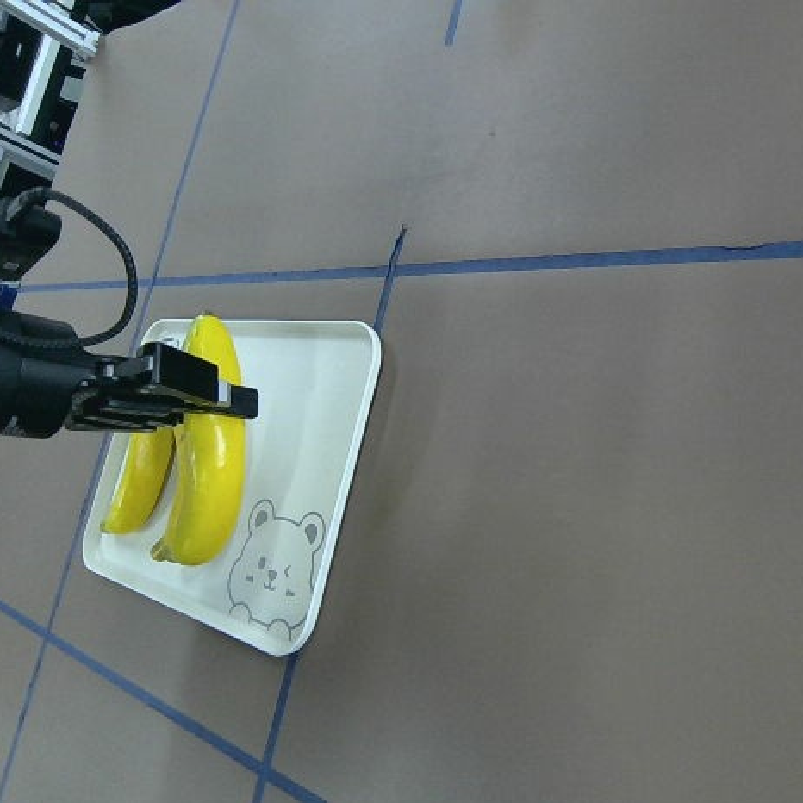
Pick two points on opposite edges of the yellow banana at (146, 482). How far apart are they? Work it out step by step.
Physical size ≈ 4.1 cm
Edges: (121, 474), (162, 488)
Size in the image = √((162 − 121)² + (488 − 474)²) = 43 px
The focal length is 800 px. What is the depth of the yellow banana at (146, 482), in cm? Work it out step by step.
Depth = focal length × physical size ÷ size in the image = 800 × 4.1 ÷ 43 = 76.3 cm
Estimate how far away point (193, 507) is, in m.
0.631
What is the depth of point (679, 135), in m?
0.512
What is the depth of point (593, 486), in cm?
48.4
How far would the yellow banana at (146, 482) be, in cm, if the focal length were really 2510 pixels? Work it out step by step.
Depth = focal length × physical size ÷ size in the image = 2510 × 4.1 ÷ 43 = 239.3 cm
